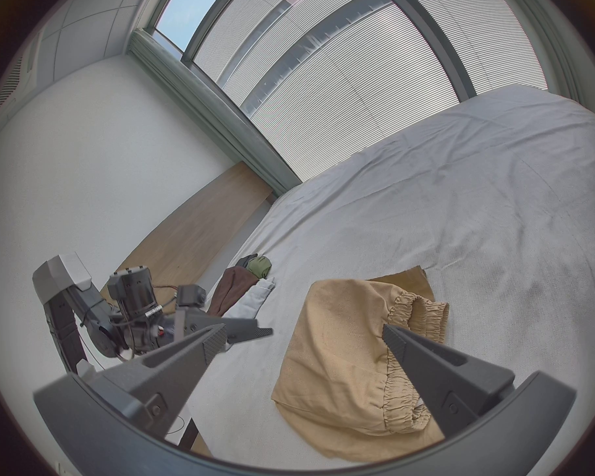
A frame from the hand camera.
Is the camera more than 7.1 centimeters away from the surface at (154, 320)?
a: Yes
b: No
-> a: Yes
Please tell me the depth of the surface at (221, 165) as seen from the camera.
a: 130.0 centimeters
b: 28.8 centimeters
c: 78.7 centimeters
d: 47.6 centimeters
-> a: 130.0 centimeters
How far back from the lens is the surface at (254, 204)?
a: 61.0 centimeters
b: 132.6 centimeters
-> b: 132.6 centimeters
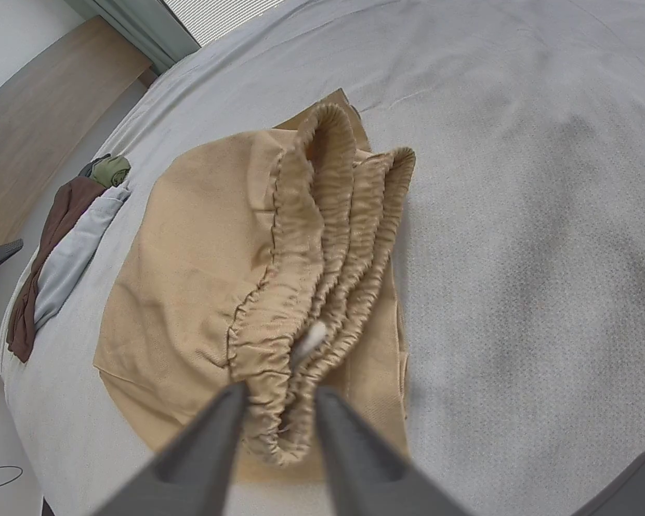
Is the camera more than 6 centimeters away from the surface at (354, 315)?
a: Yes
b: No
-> a: Yes
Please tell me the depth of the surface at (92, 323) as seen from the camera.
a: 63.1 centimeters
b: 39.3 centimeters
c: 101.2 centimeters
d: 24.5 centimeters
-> d: 24.5 centimeters
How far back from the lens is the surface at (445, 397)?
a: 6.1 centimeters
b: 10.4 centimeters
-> b: 10.4 centimeters
